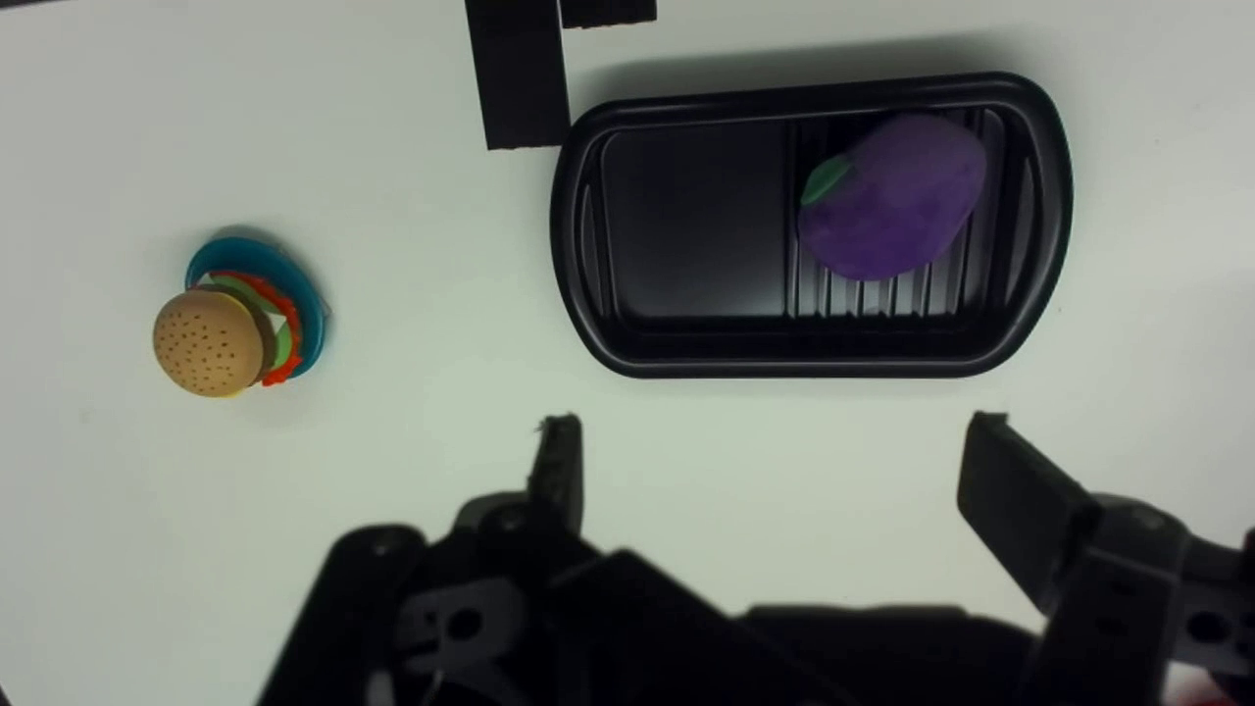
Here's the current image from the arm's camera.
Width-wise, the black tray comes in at 15.5cm.
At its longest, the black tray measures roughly 26.0cm.
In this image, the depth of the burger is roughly 42.6cm.
